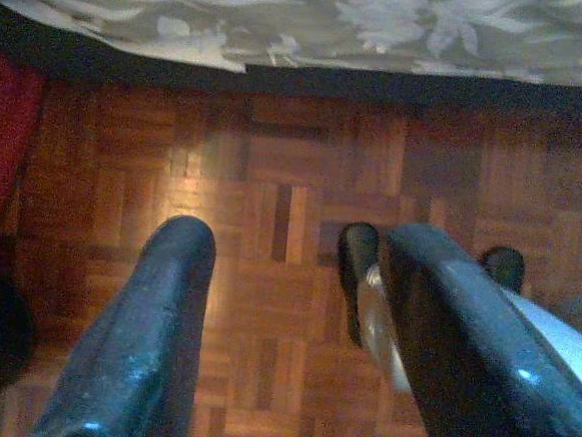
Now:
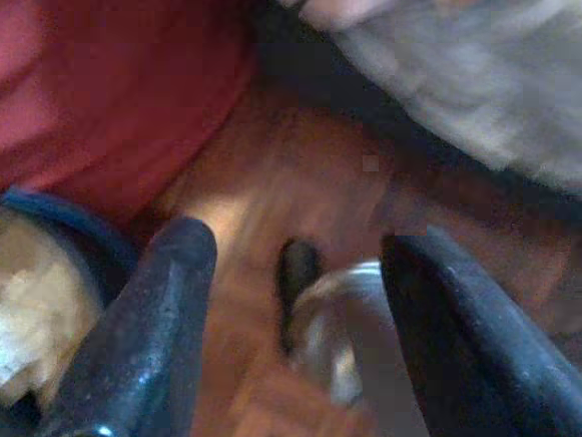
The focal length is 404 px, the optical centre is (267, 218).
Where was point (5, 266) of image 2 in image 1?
out of view
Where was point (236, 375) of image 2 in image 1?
hidden
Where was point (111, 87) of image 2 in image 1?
out of view
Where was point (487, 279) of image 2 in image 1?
on the gripper
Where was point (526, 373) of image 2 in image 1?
on the gripper
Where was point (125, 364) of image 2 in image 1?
on the gripper
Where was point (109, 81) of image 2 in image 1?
out of view
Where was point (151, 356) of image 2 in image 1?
on the gripper
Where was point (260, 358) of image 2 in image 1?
hidden
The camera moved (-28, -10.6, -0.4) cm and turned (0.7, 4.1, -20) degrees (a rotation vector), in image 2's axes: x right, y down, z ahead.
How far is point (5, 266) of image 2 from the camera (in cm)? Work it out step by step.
In image 1: out of view, so can't triangulate
Depth ≈ 43.0 cm
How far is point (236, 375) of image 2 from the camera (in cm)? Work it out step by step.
In image 1: hidden, so can't triangulate
Depth ≈ 64.5 cm
